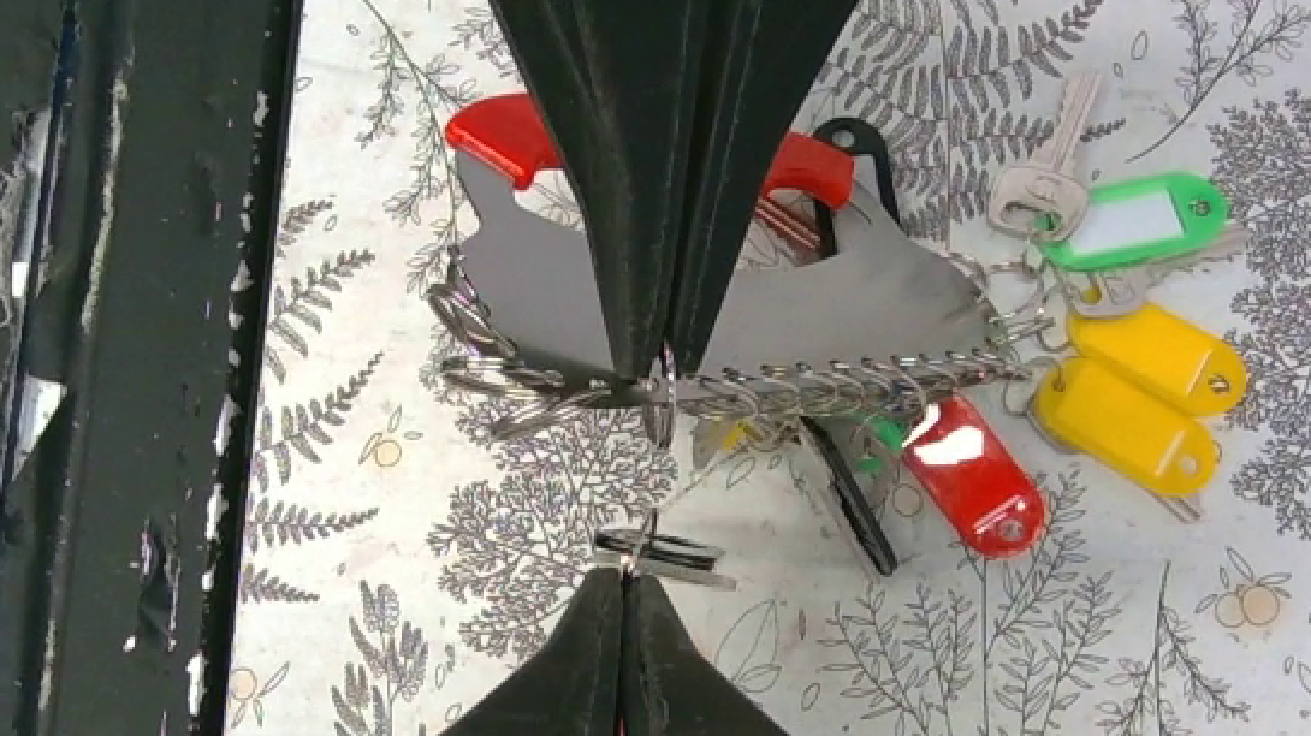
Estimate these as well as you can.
Tearing strips off a print of this image starting at its bottom, which of the green tag @ (x=1153, y=217) or the red tag @ (x=960, y=463) is torn away first?
the red tag
Compared with the left side of the image, does the right side show less or more of the red tag @ (x=960, y=463)?
more
